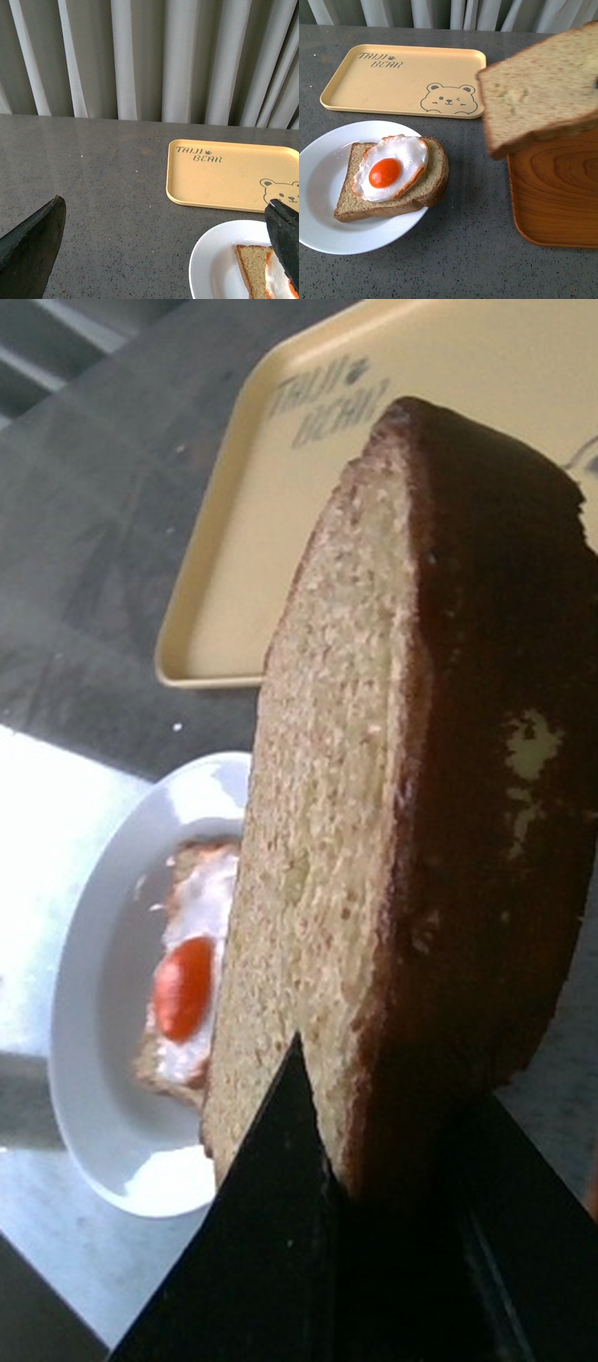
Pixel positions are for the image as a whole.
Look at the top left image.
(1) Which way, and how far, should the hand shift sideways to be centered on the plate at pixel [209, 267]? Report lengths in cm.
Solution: Measured sideways from the fingers, the position of the plate at pixel [209, 267] is 7.9 cm right.
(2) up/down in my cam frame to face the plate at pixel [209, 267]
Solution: In the camera picture, the vertical way to aim at the plate at pixel [209, 267] is down.
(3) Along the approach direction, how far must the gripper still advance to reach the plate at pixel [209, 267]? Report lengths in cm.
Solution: Measured along the approach axis, the fingertips are short of the plate at pixel [209, 267] by 12.4 cm.
